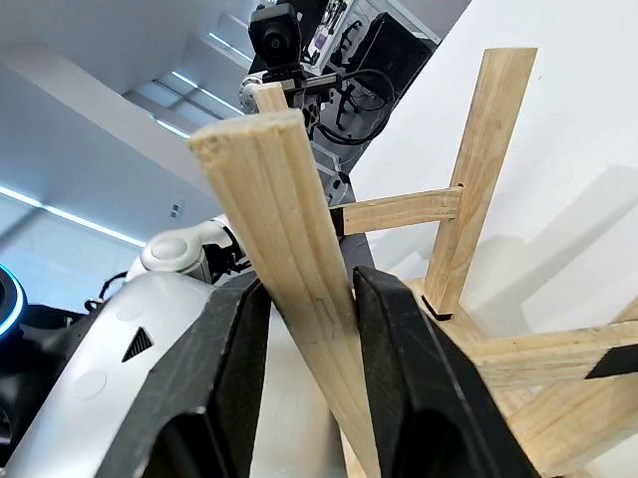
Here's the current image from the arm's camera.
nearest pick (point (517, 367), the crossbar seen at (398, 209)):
Point (517, 367)
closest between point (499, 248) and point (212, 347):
Point (212, 347)
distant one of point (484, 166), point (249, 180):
Point (484, 166)
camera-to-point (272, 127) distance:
7 cm
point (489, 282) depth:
30 cm
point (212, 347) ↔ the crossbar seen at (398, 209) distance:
20 cm
